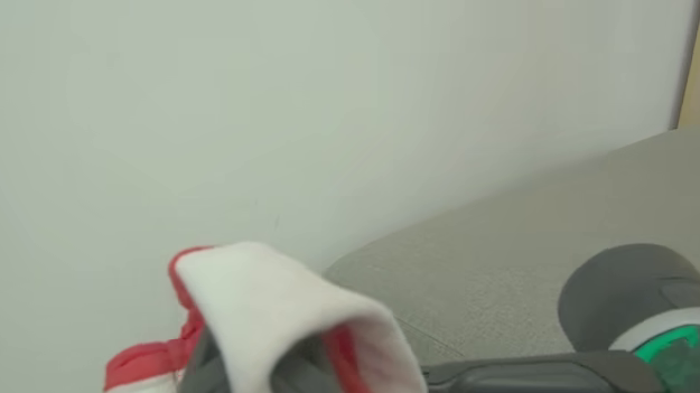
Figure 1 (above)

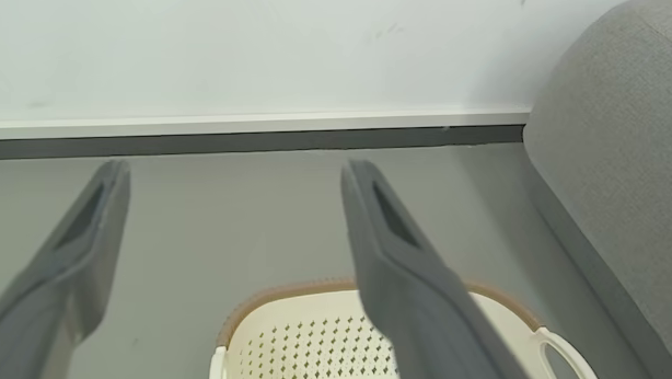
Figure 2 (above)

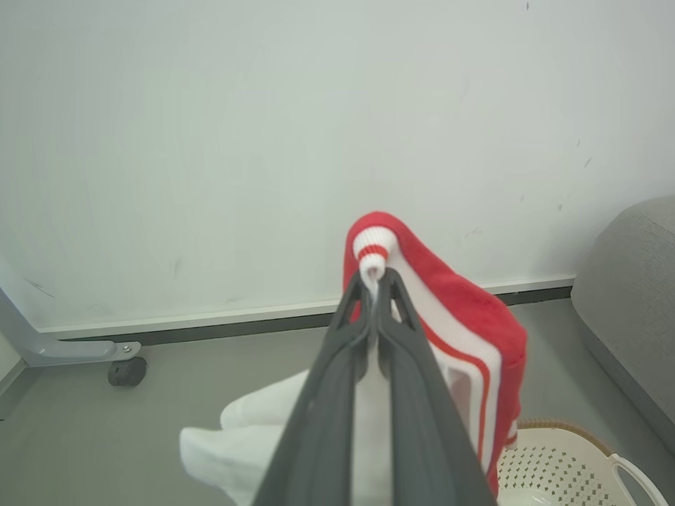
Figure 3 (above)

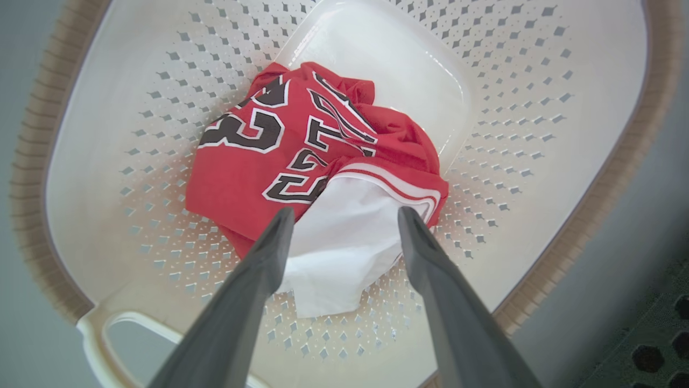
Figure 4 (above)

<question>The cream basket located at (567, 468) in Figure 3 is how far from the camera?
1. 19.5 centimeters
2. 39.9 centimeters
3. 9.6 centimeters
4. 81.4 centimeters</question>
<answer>2. 39.9 centimeters</answer>
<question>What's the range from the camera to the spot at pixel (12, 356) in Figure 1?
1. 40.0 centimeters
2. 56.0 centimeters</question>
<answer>2. 56.0 centimeters</answer>
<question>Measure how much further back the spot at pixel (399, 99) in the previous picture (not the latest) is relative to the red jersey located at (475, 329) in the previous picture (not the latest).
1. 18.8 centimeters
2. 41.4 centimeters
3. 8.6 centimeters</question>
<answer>2. 41.4 centimeters</answer>
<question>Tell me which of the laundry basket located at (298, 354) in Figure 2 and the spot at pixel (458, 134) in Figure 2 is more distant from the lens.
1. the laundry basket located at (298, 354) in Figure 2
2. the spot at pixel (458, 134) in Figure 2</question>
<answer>2. the spot at pixel (458, 134) in Figure 2</answer>
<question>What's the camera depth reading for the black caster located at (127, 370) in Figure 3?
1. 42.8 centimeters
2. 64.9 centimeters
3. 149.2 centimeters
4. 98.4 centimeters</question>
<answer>2. 64.9 centimeters</answer>
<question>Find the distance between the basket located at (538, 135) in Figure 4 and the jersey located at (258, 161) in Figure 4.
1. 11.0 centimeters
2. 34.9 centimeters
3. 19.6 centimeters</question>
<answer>3. 19.6 centimeters</answer>
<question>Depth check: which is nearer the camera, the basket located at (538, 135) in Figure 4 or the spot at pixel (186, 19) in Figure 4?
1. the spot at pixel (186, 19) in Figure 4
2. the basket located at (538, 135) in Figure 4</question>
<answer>1. the spot at pixel (186, 19) in Figure 4</answer>
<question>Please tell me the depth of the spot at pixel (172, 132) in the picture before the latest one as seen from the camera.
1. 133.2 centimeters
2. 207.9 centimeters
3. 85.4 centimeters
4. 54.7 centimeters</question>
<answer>4. 54.7 centimeters</answer>
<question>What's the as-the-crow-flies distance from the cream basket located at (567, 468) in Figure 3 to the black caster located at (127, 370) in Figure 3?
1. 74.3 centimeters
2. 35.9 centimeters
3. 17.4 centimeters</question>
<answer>1. 74.3 centimeters</answer>
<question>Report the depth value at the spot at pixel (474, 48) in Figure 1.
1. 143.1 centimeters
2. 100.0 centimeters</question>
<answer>2. 100.0 centimeters</answer>
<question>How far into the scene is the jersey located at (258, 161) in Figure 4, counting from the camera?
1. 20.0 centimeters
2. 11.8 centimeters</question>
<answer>1. 20.0 centimeters</answer>
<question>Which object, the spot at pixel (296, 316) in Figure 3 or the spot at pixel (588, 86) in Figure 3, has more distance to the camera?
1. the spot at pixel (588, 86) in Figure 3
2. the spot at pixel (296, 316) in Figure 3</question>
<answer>2. the spot at pixel (296, 316) in Figure 3</answer>
